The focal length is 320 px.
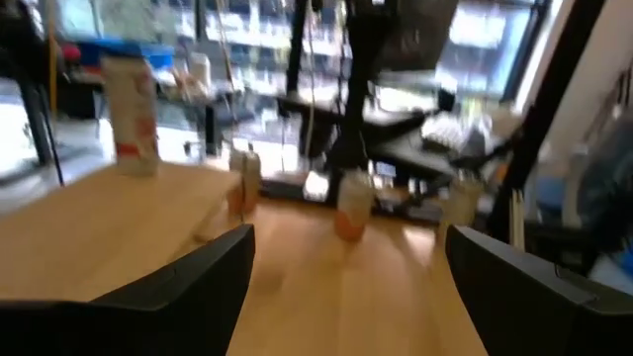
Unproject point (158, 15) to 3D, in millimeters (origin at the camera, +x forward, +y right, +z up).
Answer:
(2965, -1501, 1554)

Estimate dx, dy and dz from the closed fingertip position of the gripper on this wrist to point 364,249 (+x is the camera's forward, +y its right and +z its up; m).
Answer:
(0.497, 0.075, -0.110)

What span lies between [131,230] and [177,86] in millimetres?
2038

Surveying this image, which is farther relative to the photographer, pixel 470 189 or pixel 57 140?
pixel 57 140

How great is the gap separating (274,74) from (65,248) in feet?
10.139

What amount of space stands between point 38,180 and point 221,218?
238.8cm

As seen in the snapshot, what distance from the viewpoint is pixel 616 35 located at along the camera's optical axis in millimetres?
2476

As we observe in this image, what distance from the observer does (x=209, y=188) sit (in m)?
0.440

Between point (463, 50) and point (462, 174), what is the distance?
3.302 metres

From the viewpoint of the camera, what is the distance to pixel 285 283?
49.9 cm

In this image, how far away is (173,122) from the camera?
333.9cm

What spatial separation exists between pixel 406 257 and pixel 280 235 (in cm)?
24.1

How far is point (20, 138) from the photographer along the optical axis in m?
2.800

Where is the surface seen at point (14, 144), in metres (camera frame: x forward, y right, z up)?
(2.706, -2.603, 0.312)

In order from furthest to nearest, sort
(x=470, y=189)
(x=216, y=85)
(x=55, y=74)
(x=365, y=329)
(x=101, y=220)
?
(x=216, y=85), (x=55, y=74), (x=470, y=189), (x=365, y=329), (x=101, y=220)

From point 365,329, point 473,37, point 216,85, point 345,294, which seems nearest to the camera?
point 365,329

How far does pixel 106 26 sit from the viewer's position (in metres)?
2.949

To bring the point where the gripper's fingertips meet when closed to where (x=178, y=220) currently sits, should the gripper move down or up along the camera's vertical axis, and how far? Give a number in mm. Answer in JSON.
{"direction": "down", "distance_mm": 25}

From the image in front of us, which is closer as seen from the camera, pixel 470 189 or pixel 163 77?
pixel 470 189

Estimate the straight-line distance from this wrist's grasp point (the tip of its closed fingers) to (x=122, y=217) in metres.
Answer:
0.336

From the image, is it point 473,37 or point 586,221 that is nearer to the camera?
point 586,221

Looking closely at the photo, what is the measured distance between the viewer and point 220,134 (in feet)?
8.187

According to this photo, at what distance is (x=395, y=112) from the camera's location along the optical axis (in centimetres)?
111.8

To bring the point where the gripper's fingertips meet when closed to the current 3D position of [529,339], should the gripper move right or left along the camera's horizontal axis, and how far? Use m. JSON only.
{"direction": "right", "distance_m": 0.036}

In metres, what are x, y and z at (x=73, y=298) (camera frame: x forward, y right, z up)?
(0.248, -0.192, -0.091)

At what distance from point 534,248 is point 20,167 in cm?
320.0

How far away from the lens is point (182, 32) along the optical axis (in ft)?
9.909
